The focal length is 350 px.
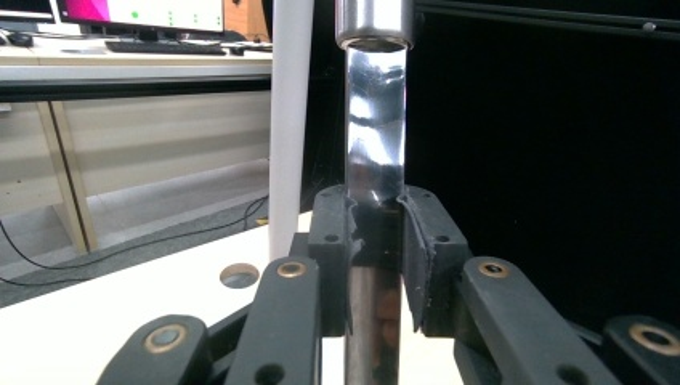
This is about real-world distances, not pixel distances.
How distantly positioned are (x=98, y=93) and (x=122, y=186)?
619mm

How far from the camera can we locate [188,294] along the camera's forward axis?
40.7cm

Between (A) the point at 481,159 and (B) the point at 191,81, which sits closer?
(B) the point at 191,81

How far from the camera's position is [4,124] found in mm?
1031

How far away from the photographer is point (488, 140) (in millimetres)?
1088

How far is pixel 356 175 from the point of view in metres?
0.10

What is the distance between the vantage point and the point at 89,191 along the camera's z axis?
1.27m

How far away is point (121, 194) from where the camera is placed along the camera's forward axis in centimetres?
162.7

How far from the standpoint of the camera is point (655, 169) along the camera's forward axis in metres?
0.82

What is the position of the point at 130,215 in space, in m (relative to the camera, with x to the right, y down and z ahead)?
(-0.938, 0.103, 1.547)

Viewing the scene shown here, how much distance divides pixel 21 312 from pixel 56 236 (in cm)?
123.3

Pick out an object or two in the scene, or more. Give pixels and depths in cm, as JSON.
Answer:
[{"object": "shiny metal utensil", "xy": [374, 145], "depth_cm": 9.6}]

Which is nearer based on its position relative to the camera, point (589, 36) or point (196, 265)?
point (196, 265)

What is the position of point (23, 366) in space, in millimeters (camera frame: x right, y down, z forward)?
(-284, 155, 310)

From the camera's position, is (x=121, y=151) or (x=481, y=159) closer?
(x=481, y=159)

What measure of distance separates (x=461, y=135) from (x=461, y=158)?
75 millimetres

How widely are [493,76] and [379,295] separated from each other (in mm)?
1114

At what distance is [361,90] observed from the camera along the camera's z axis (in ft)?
0.32
